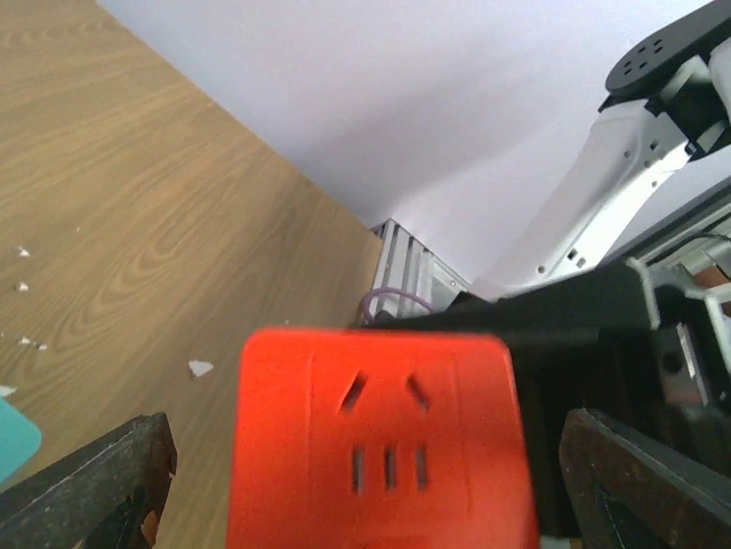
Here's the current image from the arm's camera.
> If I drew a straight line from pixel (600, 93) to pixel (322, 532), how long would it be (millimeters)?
593 mm
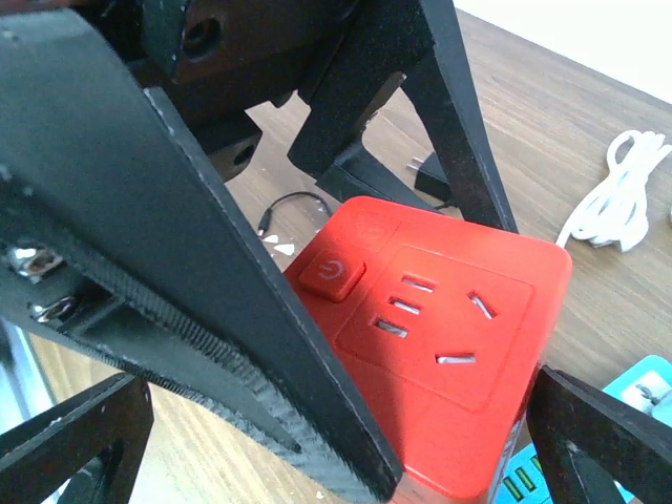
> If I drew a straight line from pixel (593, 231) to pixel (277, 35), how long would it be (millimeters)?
345 mm
